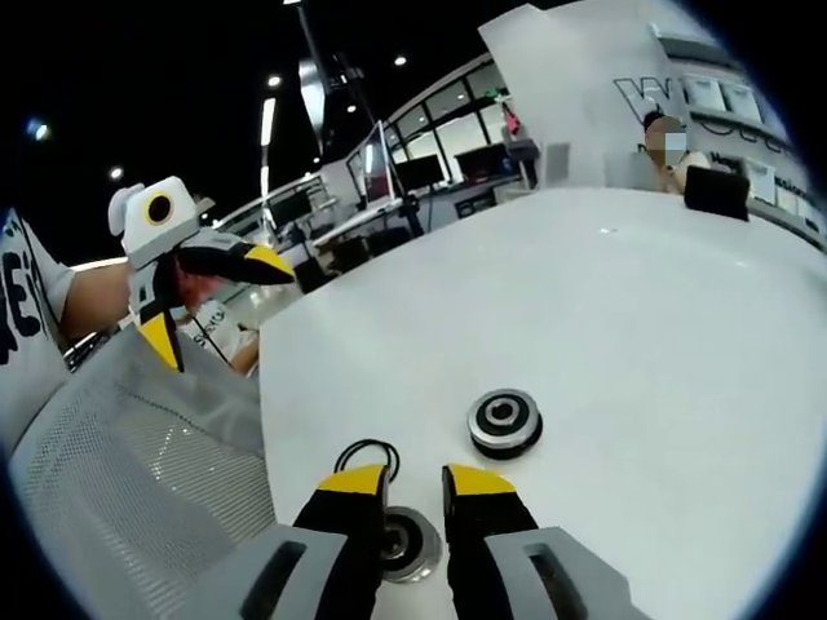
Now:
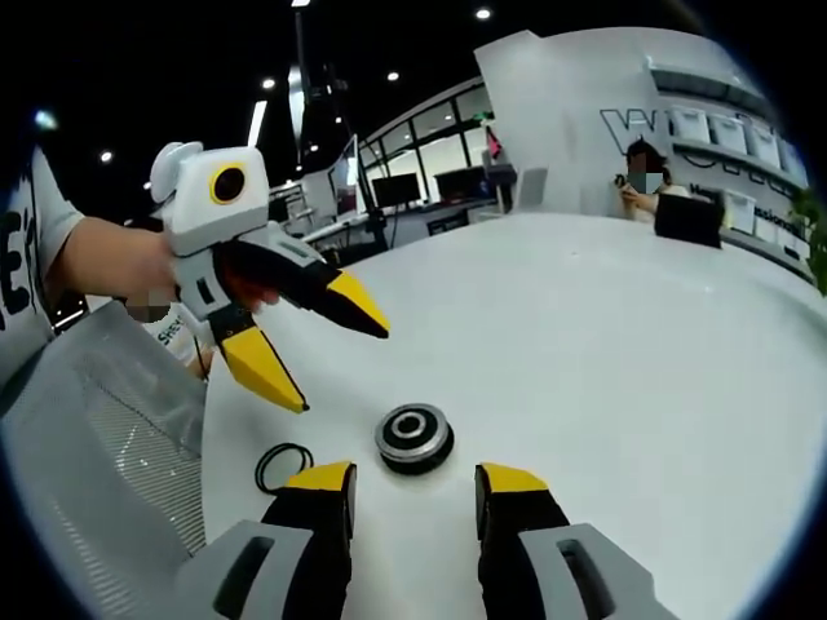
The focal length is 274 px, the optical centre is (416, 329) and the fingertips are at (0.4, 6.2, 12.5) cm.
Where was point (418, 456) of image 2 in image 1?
[511, 442]
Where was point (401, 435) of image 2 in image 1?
[495, 422]
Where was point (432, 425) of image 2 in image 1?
[524, 412]
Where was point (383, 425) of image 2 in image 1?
[475, 412]
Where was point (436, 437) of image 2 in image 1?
[528, 424]
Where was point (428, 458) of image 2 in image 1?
[520, 444]
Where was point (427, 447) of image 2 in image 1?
[519, 434]
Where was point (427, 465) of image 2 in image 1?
[517, 451]
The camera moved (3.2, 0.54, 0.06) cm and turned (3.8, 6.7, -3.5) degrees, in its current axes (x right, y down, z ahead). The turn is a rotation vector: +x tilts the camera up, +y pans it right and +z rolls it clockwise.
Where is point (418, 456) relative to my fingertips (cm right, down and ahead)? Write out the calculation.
In image 1: (511, 442)
Lens distortion: too large to triangulate
Estimated depth ~ 13.1 cm
Right of the camera ~ 0.1 cm
Down from the camera ~ 6.6 cm
From the fingertips = (right, down, depth) - fingertips = (0.1, 6.6, 13.1) - (0.4, 6.2, 12.5) = (-0.3, 0.4, 0.6) cm
Between the fingers? maybe
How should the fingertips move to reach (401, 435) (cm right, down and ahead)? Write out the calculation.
In image 1: (495, 422)
Lens distortion: too large to triangulate
Estimated depth ~ 14.0 cm
Right of the camera ~ -0.8 cm
Down from the camera ~ 5.8 cm
From the fingertips = (right, down, depth) - fingertips = (-0.8, 5.8, 14.0) - (0.4, 6.2, 12.5) = (-1.2, -0.4, 1.5) cm
Between the fingers? maybe
